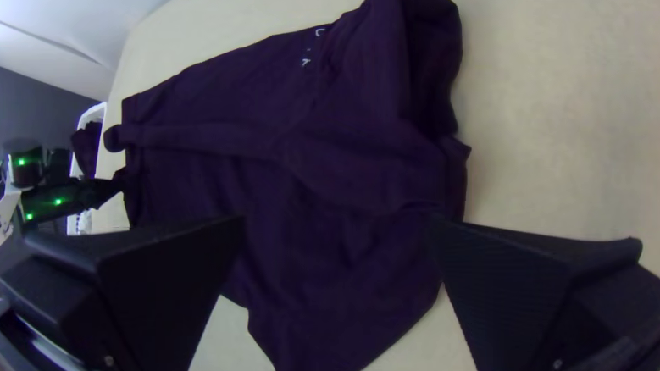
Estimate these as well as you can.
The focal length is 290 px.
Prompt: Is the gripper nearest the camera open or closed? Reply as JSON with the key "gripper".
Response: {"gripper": "open"}

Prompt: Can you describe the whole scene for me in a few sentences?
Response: A dark purple garment with some small light lettering is spread unevenly over a pale, cream-coloured surface. Two black gripper jaws reach in from the lower left and lower right. At the left edge there is a dark device with glowing green lights, next to part of a white container with something dark in it.

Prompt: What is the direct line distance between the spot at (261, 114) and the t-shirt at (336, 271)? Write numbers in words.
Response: eighteen centimetres

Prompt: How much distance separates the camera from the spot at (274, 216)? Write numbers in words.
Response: twenty-eight centimetres

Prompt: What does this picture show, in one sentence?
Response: A dark purple piece of clothing lies crumpled on a pale surface, seen between the two black jaws of a gripper.

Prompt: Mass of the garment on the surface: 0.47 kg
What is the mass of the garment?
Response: 0.47 kg

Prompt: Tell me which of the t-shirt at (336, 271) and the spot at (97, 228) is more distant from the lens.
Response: the spot at (97, 228)

